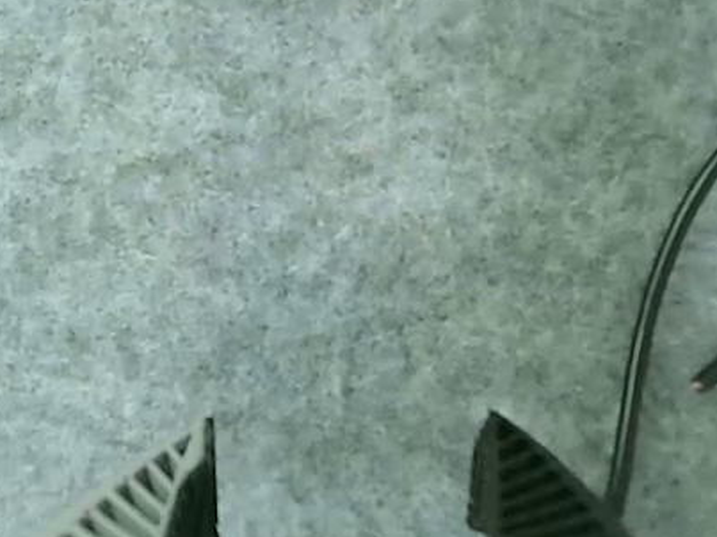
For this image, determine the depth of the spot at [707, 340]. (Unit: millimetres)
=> It's roughly 153 millimetres from the lens.
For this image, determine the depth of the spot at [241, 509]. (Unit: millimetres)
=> It's roughly 144 millimetres from the lens.
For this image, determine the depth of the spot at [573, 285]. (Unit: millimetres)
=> It's roughly 153 millimetres from the lens.
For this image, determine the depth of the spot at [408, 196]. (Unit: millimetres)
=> It's roughly 153 millimetres from the lens.
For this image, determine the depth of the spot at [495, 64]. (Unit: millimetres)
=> It's roughly 158 millimetres from the lens.
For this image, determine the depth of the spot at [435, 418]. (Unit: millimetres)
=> It's roughly 148 millimetres from the lens.
